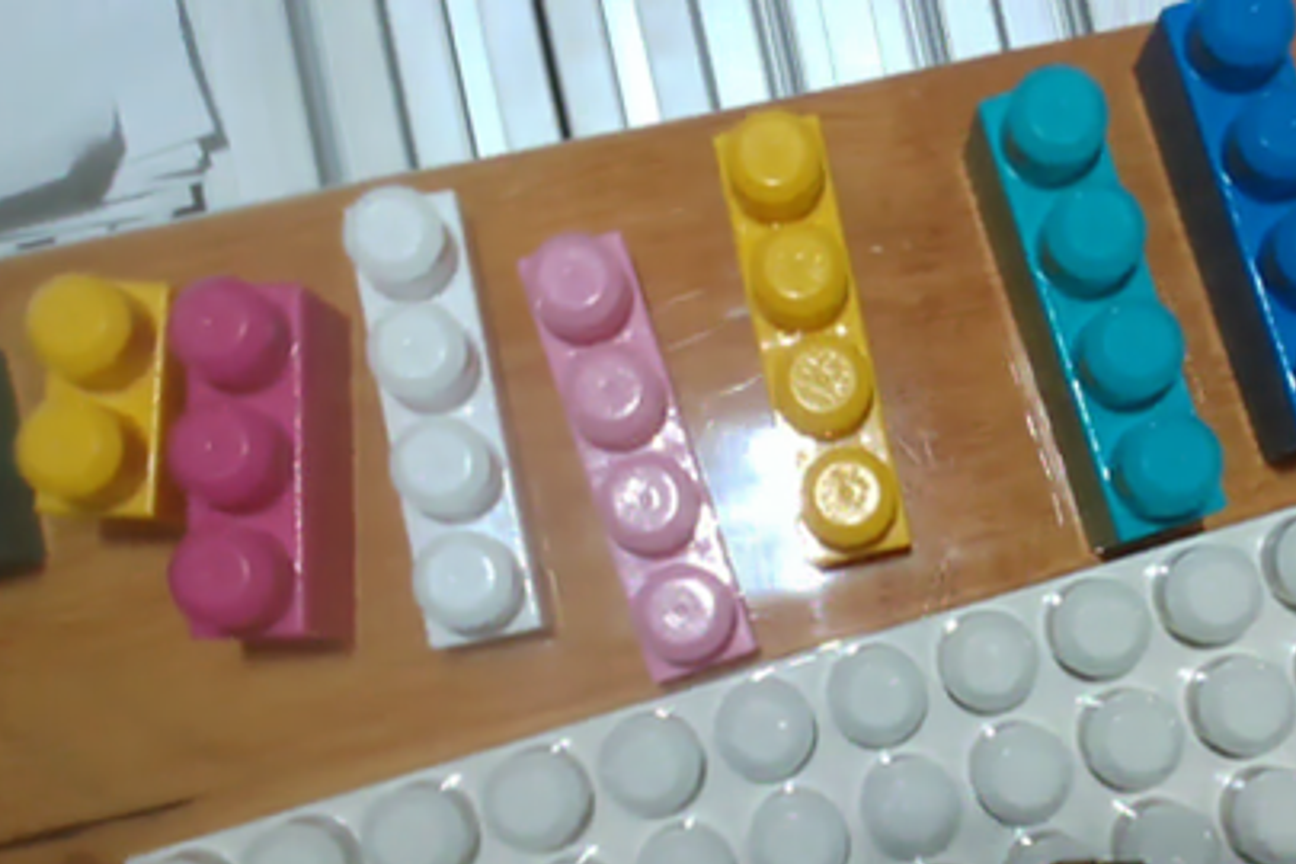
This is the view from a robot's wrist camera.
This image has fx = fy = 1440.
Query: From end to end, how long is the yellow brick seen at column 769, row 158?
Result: Approx. 12.5 cm.
